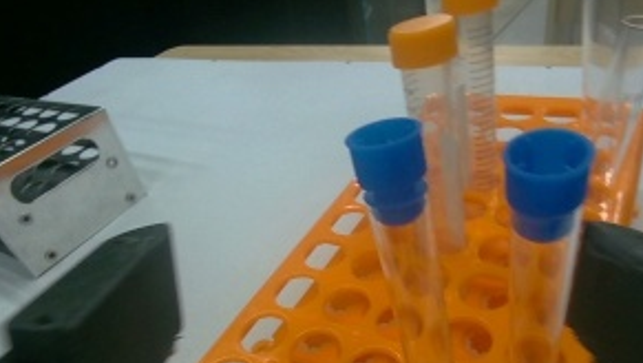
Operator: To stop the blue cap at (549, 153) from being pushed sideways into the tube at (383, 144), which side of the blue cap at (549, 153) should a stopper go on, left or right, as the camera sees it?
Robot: Left
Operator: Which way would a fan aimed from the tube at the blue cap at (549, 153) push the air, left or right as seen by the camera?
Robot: Right
